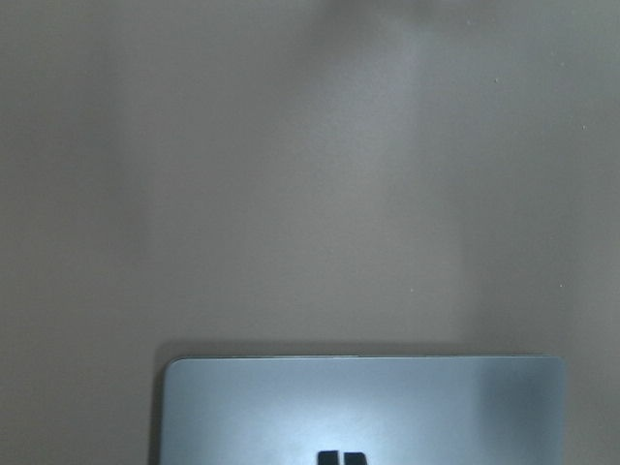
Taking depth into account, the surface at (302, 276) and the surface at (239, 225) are 55 mm apart.
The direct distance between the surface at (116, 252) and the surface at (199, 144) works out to 83 mm.
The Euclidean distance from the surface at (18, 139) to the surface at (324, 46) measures 202 mm.
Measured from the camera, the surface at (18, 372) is 248 mm away.
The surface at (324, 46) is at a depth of 317 mm.
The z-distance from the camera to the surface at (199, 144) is 286 mm.
